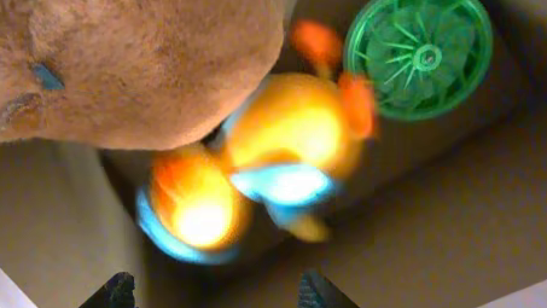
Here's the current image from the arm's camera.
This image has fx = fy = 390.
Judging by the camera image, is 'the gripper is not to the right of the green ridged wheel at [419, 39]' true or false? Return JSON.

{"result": "true"}

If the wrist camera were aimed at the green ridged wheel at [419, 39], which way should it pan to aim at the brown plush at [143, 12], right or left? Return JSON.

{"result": "left"}

